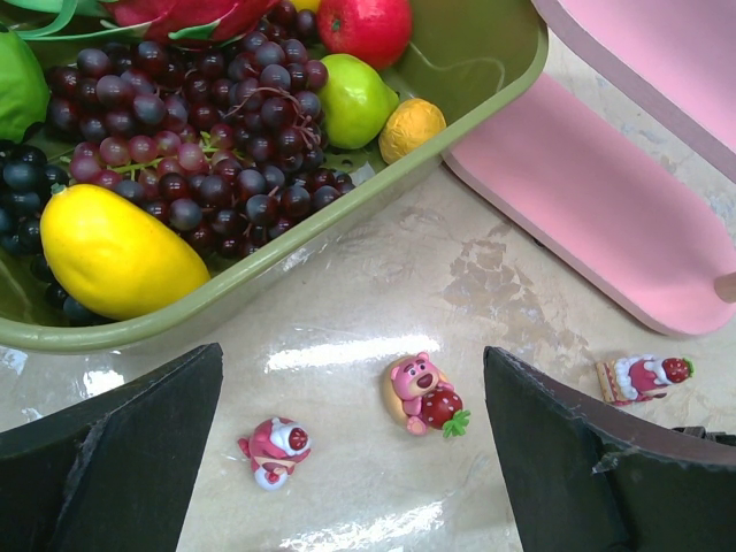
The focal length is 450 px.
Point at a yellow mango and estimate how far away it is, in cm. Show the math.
Pixel: (119, 261)
Endpoints: (84, 305), (146, 213)
Size in pixels = √((146 - 84)² + (305 - 213)²) = 111 px
Physical size ≈ 6.0 cm
Depth = focal length × physical size / size in pixels = 450 × 6.0 / 111 = 24.3 cm
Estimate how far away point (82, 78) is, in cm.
28.7
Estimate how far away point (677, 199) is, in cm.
49.1
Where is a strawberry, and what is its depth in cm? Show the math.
Pixel: (443, 413)
Endpoints: (421, 409), (468, 415)
Size in pixels = √((468 - 421)² + (415 - 409)²) = 47 px
Physical size ≈ 3.5 cm
Depth = focal length × physical size / size in pixels = 450 × 3.5 / 47 = 33.5 cm
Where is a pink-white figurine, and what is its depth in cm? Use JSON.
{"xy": [280, 443], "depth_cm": 27.9}
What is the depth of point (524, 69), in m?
0.29
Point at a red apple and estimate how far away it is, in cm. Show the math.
Pixel: (366, 29)
Endpoints: (320, 35), (409, 35)
Size in pixels = 409 - 320 = 89 px
Physical size ≈ 7.5 cm
Depth = focal length × physical size / size in pixels = 450 × 7.5 / 89 = 37.9 cm
